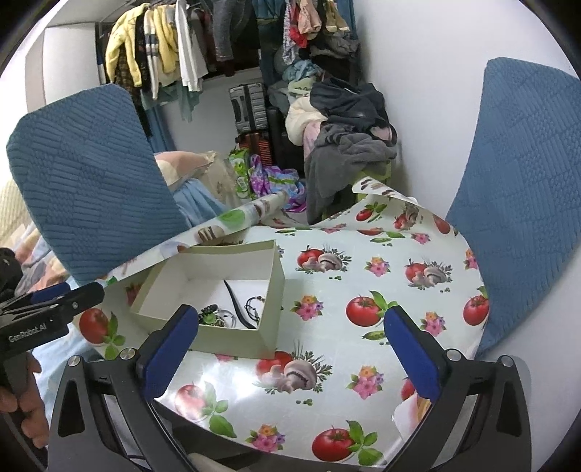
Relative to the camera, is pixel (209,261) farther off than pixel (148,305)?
yes
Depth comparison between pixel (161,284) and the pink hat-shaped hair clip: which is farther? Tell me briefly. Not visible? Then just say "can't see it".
can't see it
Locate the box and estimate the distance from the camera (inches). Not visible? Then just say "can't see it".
(232,340), 11.3in
